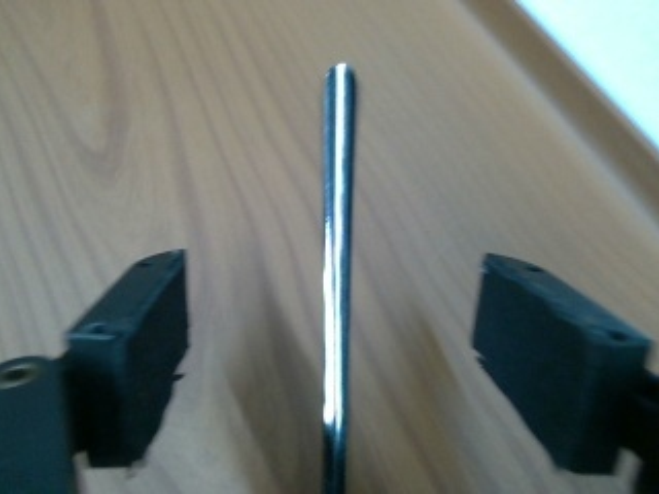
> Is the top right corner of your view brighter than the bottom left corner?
Yes, the top right corner is much brighter.
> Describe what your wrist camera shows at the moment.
A shiny, slender metal rod with a rounded end runs up the middle of the view against a brown wood-grain surface. A dark gripper finger shows on each side of it. The top right corner is a bright, pale area beyond the edge of the wood.
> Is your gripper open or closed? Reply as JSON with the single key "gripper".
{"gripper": "open"}
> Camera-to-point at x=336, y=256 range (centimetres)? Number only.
13.1
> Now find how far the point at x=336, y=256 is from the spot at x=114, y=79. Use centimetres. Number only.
10.3
